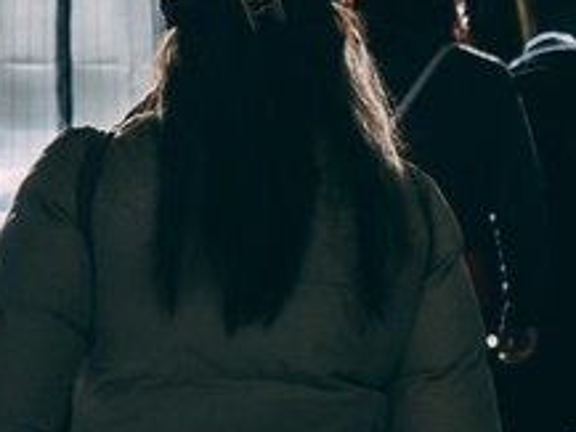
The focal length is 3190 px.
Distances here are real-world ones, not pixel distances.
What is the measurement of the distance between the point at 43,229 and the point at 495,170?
2387mm

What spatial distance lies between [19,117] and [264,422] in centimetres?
571

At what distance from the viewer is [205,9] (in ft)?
10.7

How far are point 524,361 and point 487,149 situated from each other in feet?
1.93

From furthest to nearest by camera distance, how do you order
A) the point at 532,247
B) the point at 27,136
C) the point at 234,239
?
1. the point at 27,136
2. the point at 532,247
3. the point at 234,239

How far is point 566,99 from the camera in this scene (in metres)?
6.44

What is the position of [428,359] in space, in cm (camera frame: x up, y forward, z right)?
(-14, 323, 14)

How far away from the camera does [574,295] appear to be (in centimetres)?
639

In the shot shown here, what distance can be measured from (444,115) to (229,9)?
2.19 meters

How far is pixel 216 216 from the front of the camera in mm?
3167

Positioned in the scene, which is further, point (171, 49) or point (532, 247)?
point (532, 247)

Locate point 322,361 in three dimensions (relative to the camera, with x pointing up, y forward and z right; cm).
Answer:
(-14, 317, 3)

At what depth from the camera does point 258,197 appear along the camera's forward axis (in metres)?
3.18

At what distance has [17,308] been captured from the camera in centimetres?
314

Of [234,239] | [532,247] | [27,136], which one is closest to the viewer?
[234,239]

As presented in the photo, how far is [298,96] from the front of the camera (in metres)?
3.26

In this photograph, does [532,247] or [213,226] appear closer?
[213,226]

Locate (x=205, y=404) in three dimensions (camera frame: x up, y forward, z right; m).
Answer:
(-0.18, 3.13, -0.08)

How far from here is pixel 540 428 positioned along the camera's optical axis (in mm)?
6172

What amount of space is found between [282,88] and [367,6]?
224cm

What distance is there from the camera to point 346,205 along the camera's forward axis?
3.24 meters

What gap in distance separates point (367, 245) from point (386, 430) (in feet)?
0.62
